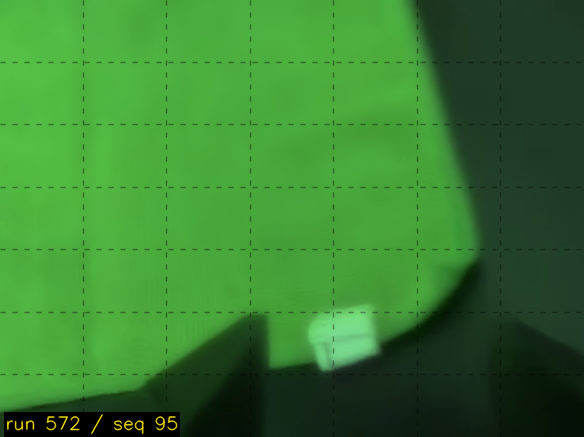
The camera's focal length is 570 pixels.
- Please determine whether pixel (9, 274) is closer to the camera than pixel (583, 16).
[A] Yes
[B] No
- B
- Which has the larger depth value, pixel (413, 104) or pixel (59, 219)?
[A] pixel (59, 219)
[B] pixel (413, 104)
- A
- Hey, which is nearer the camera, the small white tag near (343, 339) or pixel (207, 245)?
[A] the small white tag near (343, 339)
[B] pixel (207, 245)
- A
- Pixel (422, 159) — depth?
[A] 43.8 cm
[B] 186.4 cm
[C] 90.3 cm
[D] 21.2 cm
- D
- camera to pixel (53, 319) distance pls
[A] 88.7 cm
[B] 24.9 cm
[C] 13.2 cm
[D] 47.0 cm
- B
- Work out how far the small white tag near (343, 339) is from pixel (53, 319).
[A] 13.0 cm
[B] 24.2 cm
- A
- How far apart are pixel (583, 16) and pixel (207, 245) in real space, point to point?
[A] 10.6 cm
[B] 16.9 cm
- B
